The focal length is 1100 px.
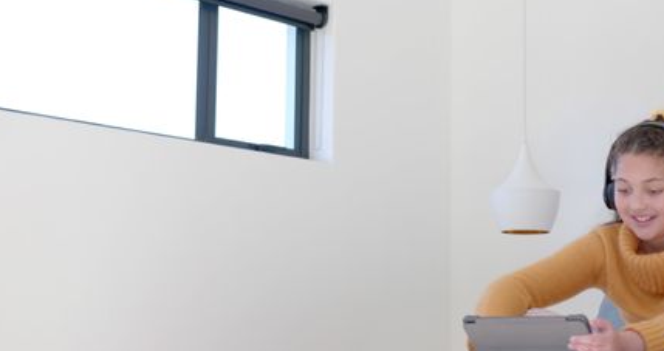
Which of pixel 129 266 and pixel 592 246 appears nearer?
pixel 592 246

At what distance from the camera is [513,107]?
408 centimetres

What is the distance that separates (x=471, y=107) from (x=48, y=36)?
170cm

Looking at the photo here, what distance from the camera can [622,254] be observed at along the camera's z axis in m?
2.05

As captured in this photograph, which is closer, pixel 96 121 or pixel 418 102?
pixel 96 121

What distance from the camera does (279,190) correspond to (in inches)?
144

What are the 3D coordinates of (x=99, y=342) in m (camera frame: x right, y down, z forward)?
(-0.65, 0.47, 3.13)

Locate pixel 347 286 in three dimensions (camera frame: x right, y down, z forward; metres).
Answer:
(0.05, 0.39, 3.84)

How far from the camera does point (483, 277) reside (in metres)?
4.10

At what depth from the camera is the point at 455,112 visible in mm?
4288

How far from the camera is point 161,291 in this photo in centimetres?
329

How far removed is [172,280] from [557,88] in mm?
1566

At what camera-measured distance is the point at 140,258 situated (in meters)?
3.25

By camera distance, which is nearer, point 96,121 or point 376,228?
point 96,121

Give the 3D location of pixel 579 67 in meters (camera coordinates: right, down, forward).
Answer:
(0.88, -0.39, 3.88)

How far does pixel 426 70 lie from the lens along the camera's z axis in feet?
13.8

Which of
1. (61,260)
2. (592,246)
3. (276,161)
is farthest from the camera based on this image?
(276,161)

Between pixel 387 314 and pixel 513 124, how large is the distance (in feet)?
2.78

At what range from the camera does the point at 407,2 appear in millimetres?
4184

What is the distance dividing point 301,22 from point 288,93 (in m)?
0.26

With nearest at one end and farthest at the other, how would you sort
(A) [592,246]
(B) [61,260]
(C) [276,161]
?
(A) [592,246]
(B) [61,260]
(C) [276,161]

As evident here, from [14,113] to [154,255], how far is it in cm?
60

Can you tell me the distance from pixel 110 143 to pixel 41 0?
18.1 inches
